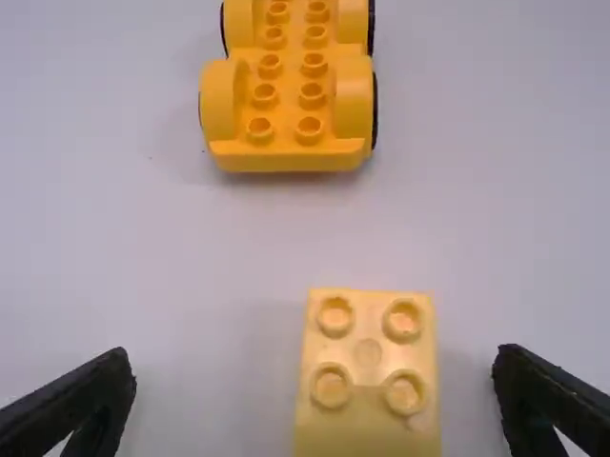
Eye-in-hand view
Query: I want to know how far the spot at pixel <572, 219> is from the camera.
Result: Approximately 0.125 m.
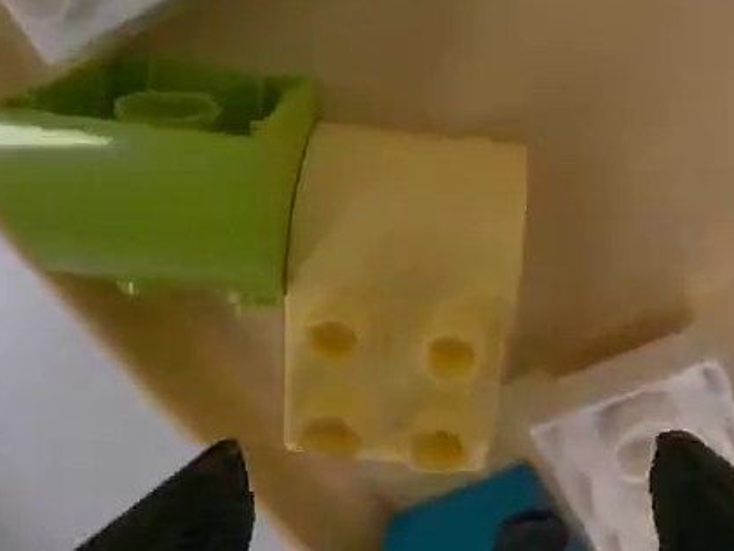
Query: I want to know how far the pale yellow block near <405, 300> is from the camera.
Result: Approximately 0.095 m.
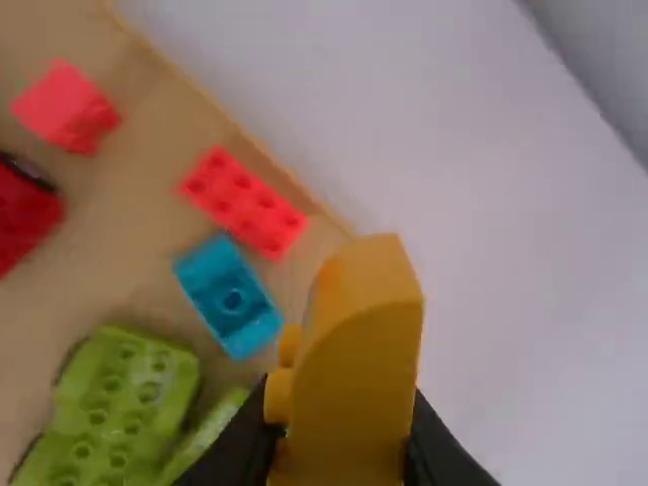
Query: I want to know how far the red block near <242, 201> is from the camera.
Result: Approximately 0.210 m.
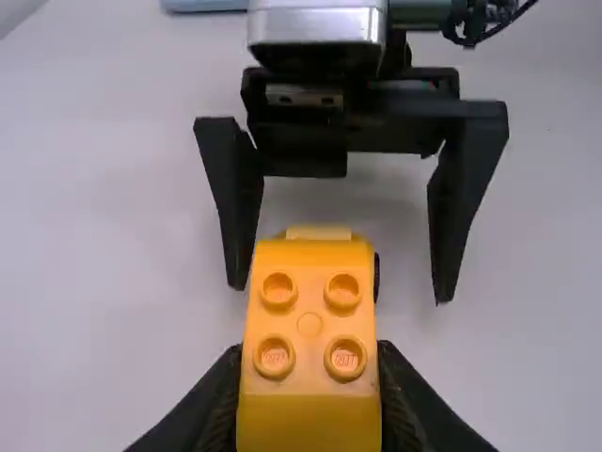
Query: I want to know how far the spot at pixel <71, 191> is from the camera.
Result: Approximately 0.262 m.
